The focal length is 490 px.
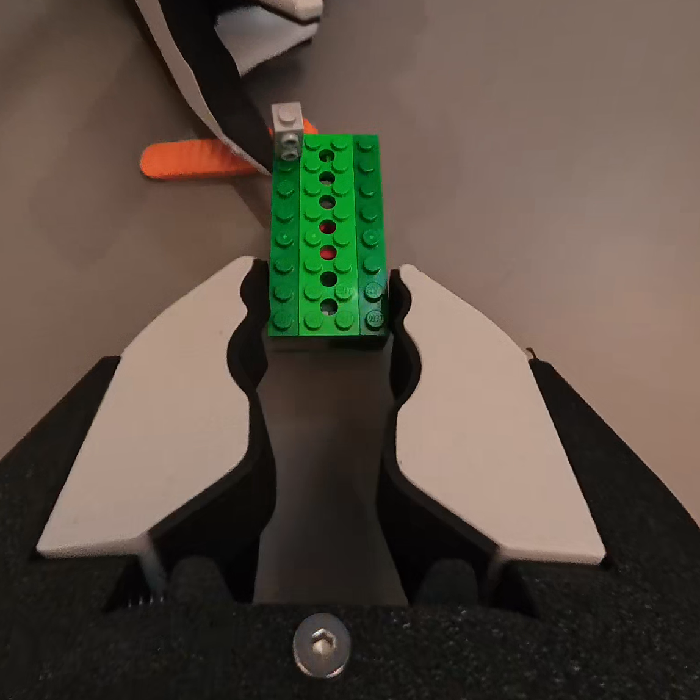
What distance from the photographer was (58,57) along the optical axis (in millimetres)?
219

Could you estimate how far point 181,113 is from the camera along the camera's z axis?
0.659 feet

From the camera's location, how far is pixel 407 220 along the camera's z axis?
17.5 cm

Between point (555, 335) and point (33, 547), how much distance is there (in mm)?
146

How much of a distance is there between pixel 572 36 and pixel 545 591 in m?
0.205

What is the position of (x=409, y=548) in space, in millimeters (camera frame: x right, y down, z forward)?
(9, 29, 77)

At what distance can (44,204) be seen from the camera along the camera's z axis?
0.198 m

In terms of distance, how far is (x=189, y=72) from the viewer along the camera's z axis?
0.518ft

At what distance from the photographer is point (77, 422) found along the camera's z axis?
3.07 inches

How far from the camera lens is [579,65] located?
182 millimetres

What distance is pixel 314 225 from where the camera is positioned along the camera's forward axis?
0.135 meters

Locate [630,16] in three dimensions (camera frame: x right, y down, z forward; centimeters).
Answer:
(10.8, -13.0, 18.4)

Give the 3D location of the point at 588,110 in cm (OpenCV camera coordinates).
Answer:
(8.7, -8.9, 17.7)

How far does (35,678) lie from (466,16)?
0.237 meters

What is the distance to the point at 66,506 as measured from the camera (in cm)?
6.6
